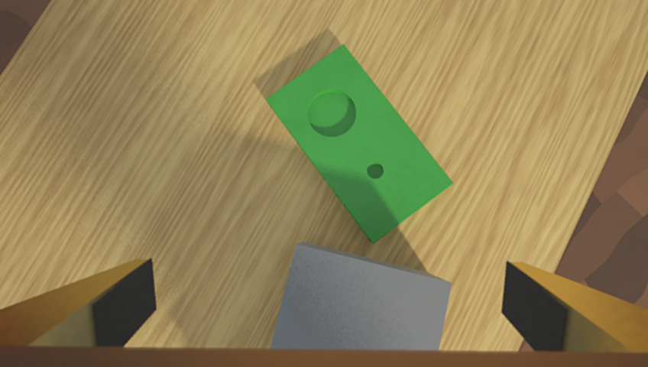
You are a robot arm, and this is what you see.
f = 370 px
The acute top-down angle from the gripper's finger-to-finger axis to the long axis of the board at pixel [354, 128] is 53 deg.
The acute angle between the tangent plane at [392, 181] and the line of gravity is 90 deg.
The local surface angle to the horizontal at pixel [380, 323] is 0 deg.
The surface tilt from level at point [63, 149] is 0 deg.
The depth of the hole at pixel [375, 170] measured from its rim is 0.5 centimetres.
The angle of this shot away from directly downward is 7 deg.
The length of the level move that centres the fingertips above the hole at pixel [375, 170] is 5.7 centimetres.
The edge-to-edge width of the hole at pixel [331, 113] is 2.9 centimetres.
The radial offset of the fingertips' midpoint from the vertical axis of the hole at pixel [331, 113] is 8.5 centimetres.
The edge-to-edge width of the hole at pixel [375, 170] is 1.0 centimetres.
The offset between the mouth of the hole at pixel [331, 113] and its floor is 0.4 centimetres.
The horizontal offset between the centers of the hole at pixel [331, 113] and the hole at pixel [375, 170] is 4.3 centimetres.
